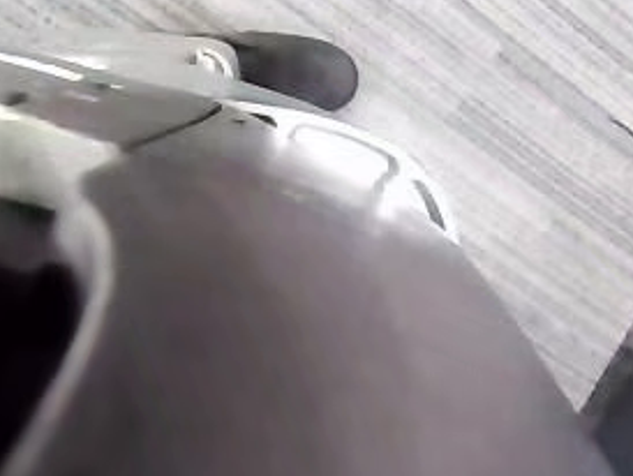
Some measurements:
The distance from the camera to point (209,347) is 2.9 in.
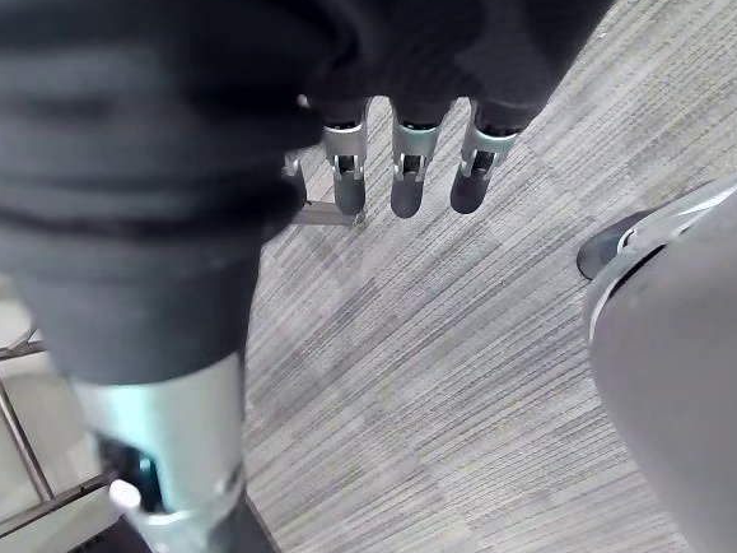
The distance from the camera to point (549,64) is 3.1 in.
